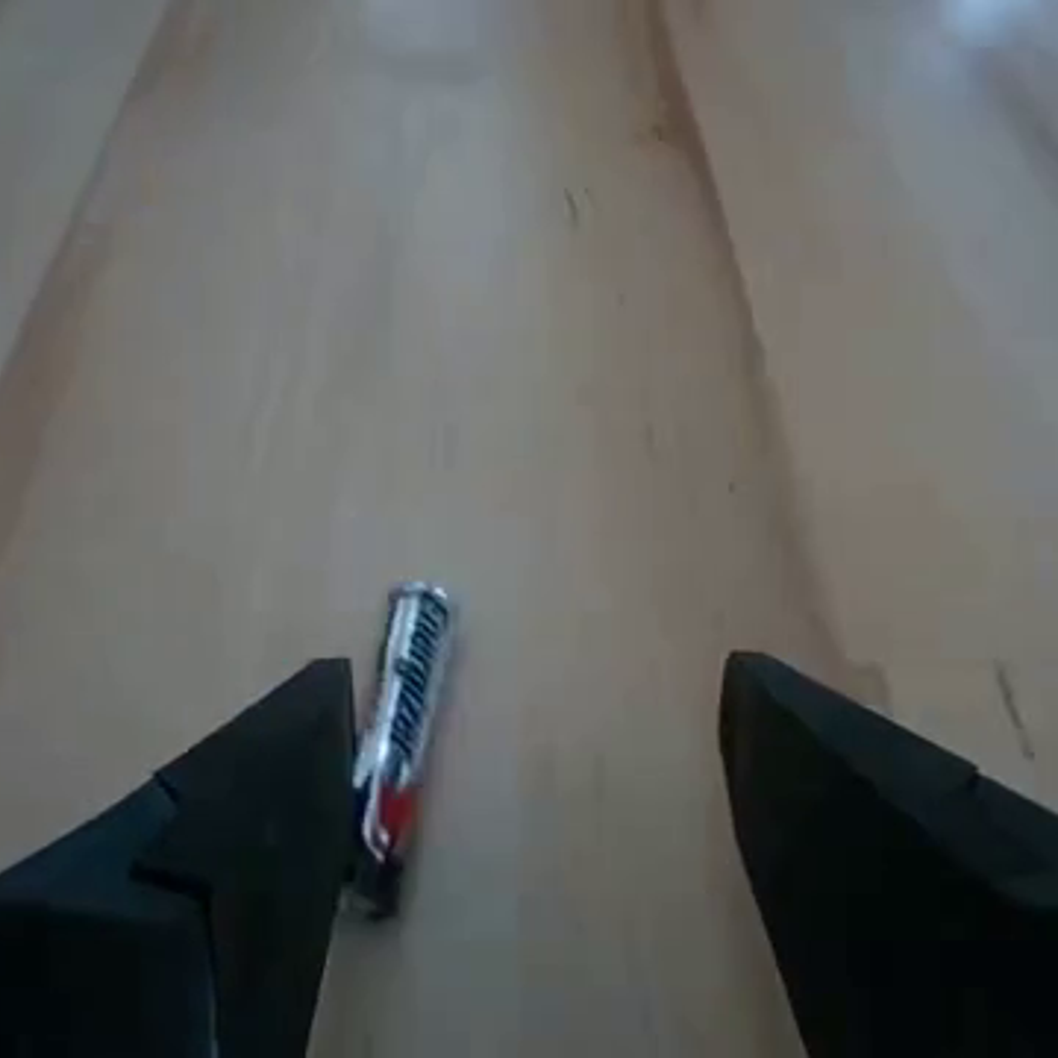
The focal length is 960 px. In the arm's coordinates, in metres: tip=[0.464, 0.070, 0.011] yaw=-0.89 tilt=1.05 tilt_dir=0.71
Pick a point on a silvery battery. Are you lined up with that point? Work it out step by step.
Silvery battery: pixel (395, 747)
Spot straight below the gripper: (520, 770)
Error right in the image ≈ -0.016 m
Error up in the image ≈ 0.000 m
Image right, in the arm's axes = (cos(yaw), sin(yaw)) = (cos(-0.89), sin(-0.89)) = (0.629, -0.777)
Image up, in the arm's axes = (-sin(yaw), cos(yaw)) = (0.777, 0.629)
Move = error right · image right + error up · image up = -0.016 · (0.629, -0.777) + 0.000 · (0.777, 0.629) = (-0.010, 0.012) m
Target = tip + move = (0.464, 0.070) + (-0.010, 0.012) = (0.454, 0.082) m
Length of the move = √((-0.010)² + 0.012²) = 0.016 m
Lined up (within 0.02 m)? 0.016 < 0.02, so yes
